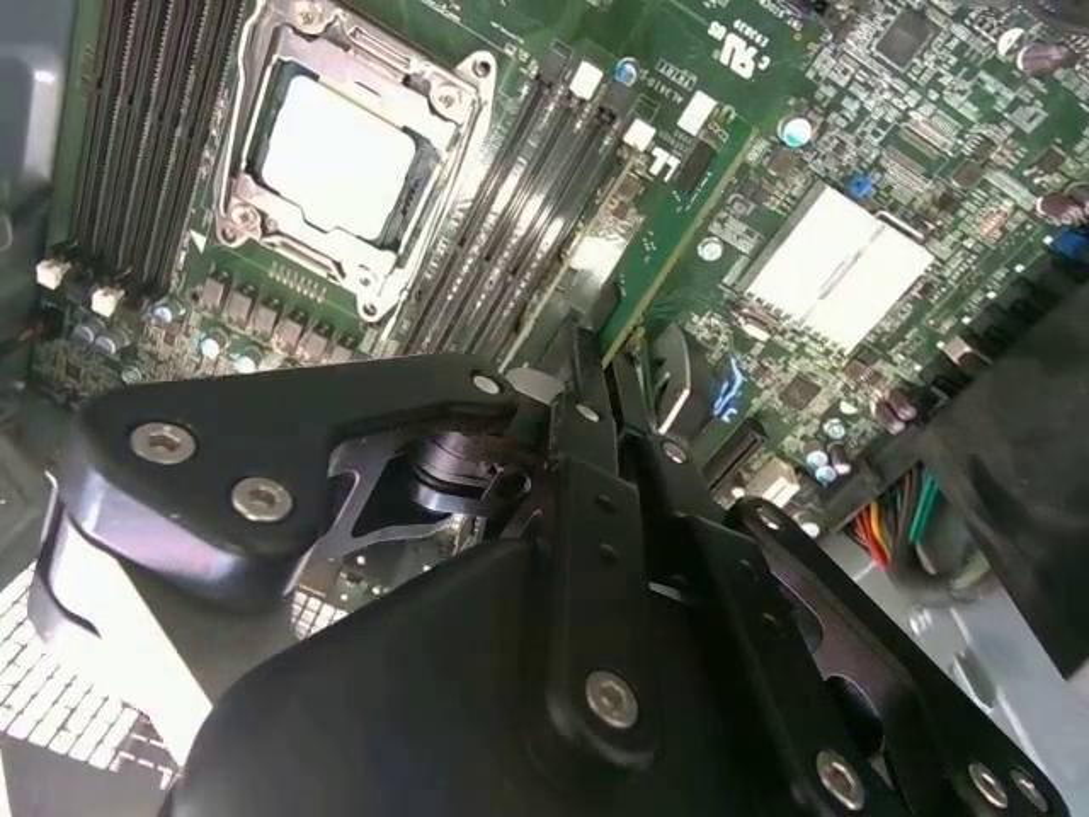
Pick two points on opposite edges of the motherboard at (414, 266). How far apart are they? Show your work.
Actual size ≈ 33.9 cm
Edge pixels: (39, 266), (1028, 266)
Apparent size = 1028 - 39 = 989 px
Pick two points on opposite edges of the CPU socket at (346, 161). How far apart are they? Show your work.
Actual size ≈ 7.8 cm
Edge pixels: (226, 123), (455, 195)
Apparent size = √((455 - 226)² + (195 - 123)²) = 240 px
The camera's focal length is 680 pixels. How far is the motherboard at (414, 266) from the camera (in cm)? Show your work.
Depth = focal length × actual size / apparent size = 680 × 33.9 / 989 = 23.3 cm
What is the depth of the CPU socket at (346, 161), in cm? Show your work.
Depth = focal length × actual size / apparent size = 680 × 7.8 / 240 = 22.1 cm
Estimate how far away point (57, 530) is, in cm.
7.5
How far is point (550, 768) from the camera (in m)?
0.061
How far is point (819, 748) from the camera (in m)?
0.069
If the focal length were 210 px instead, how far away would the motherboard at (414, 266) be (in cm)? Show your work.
Depth = focal length × actual size / apparent size = 210 × 33.9 / 989 = 7.2 cm
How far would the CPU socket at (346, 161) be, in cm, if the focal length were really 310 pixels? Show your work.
Depth = focal length × actual size / apparent size = 310 × 7.8 / 240 = 10.1 cm
